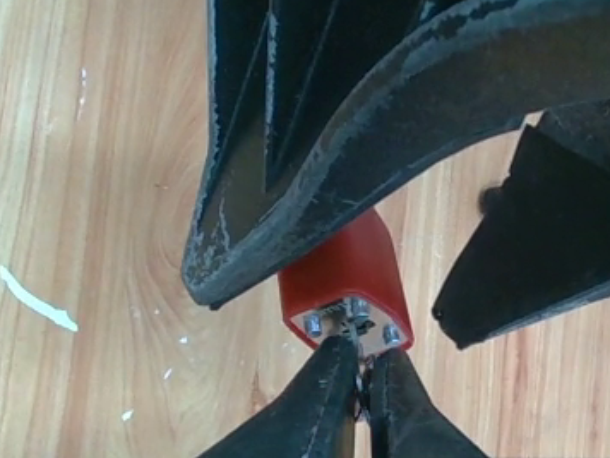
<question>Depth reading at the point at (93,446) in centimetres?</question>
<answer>Looks like 28.0 cm.</answer>
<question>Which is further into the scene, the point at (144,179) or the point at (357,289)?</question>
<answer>The point at (144,179) sits farther back.</answer>
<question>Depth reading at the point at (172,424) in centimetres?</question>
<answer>Maybe 29.6 cm.</answer>
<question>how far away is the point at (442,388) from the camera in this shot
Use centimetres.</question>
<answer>It's roughly 37.0 cm from the lens.</answer>
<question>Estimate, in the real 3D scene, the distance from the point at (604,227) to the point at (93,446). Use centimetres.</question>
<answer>That's roughly 20.8 cm.</answer>
